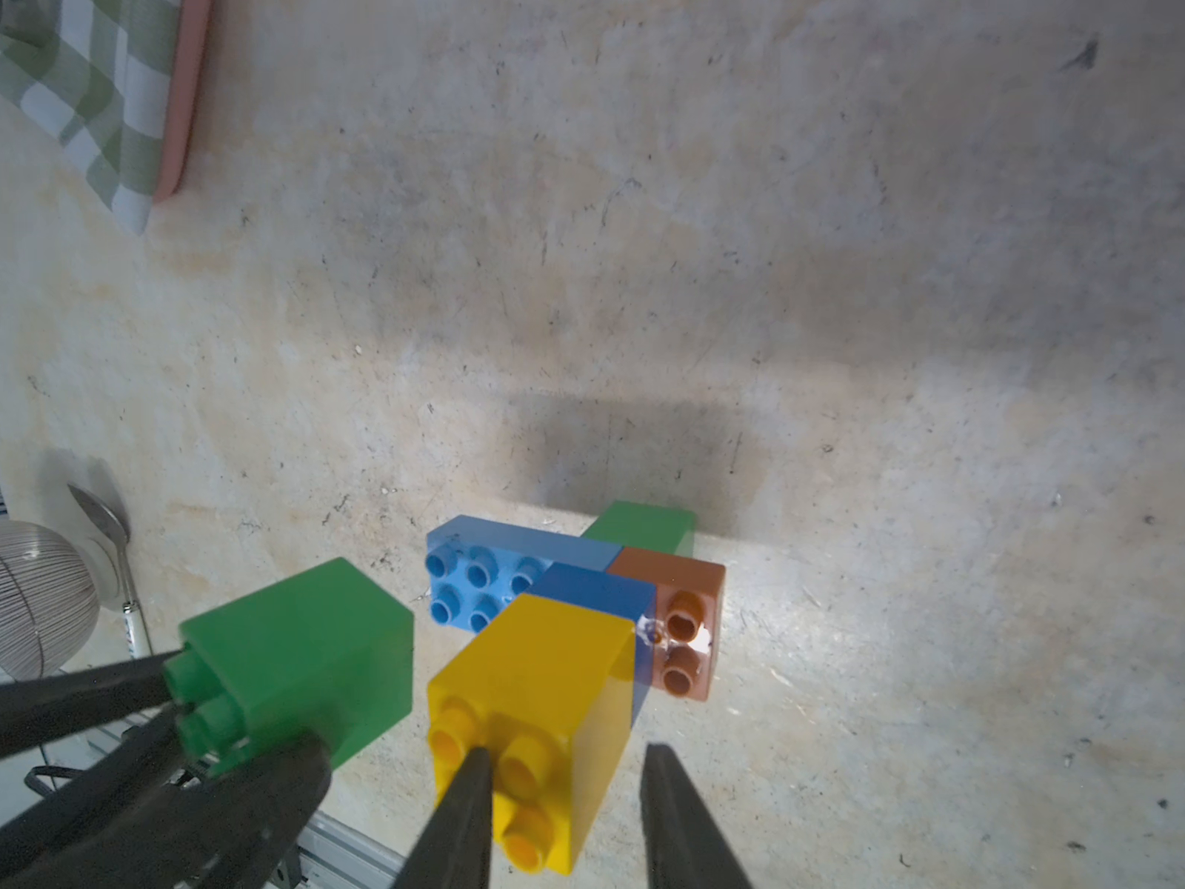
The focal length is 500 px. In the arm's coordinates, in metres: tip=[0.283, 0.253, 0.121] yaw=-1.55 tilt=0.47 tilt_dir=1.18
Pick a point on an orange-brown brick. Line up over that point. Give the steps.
Orange-brown brick: at (688, 581)
Spot straight below the gripper: (577, 757)
Error right in the picture ≈ 0.008 m
Error up in the picture ≈ 0.010 m
Picture right, in the arm's axes = (cos(yaw), sin(yaw)) = (cos(-1.55), sin(-1.55)) = (0.021, -1.000)
Picture up, in the arm's axes = (-sin(yaw), cos(yaw)) = (1.000, 0.021)
Move = error right × picture right + error up × picture up = 0.008 × (0.021, -1.000) + 0.010 × (1.000, 0.021) = (0.010, -0.008) m
Goal = tip + move = (0.283, 0.253) + (0.010, -0.008) = (0.293, 0.245) m
Distance to move = √(0.010² + (-0.008)²) = 0.013 m
Lined up to begin with (within 0.02 m)? 0.013 < 0.02, so yes
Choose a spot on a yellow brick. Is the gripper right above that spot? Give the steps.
Yellow brick: at (530, 696)
Spot straight below the gripper: (577, 757)
Error right in the picture ≈ -0.009 m
Error up in the picture ≈ 0.010 m
Picture right, in the arm's axes = (cos(yaw), sin(yaw)) = (cos(-1.55), sin(-1.55)) = (0.021, -1.000)
Picture up, in the arm's axes = (-sin(yaw), cos(yaw)) = (1.000, 0.021)
Move = error right × picture right + error up × picture up = -0.009 × (0.021, -1.000) + 0.010 × (1.000, 0.021) = (0.010, 0.009) m
Goal = tip + move = (0.283, 0.253) + (0.010, 0.009) = (0.293, 0.262) m
Distance to move = √(0.010² + 0.009²) = 0.013 m
Lined up (within 0.02 m)? 0.013 < 0.02, so yes
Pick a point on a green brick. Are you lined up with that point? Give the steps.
Green brick: at (658, 529)
Spot straight below the gripper: (577, 757)
Error right in the picture ≈ -0.011 m (measured in the arm's xy plane; from this camera angle, the point appears right of the landing spot)
Error up in the picture ≈ 0.008 m
Picture right, in the arm's axes = (cos(yaw), sin(yaw)) = (cos(-1.55), sin(-1.55)) = (0.021, -1.000)
Picture up, in the arm's axes = (-sin(yaw), cos(yaw)) = (1.000, 0.021)
Move = error right × picture right + error up × picture up = -0.011 × (0.021, -1.000) + 0.008 × (1.000, 0.021) = (0.008, 0.011) m
Goal = tip + move = (0.283, 0.253) + (0.008, 0.011) = (0.291, 0.264) m
Distance to move = √(0.008² + 0.011²) = 0.014 m
Lined up (within 0.02 m)? 0.014 < 0.02, so yes
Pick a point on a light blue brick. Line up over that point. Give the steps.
Light blue brick: at (486, 560)
Spot straight below the gripper: (577, 757)
Error right in the picture ≈ -0.055 m
Error up in the picture ≈ 0.005 m
Picture right, in the arm's axes = (cos(yaw), sin(yaw)) = (cos(-1.55), sin(-1.55)) = (0.021, -1.000)
Picture up, in the arm's axes = (-sin(yaw), cos(yaw)) = (1.000, 0.021)
Move = error right × picture right + error up × picture up = -0.055 × (0.021, -1.000) + 0.005 × (1.000, 0.021) = (0.004, 0.055) m
Goal = tip + move = (0.283, 0.253) + (0.004, 0.055) = (0.287, 0.308) m
Distance to move = √(0.004² + 0.055²) = 0.055 m
Lined up to begin with (within 0.02 m)? 0.055 ≥ 0.02, so no
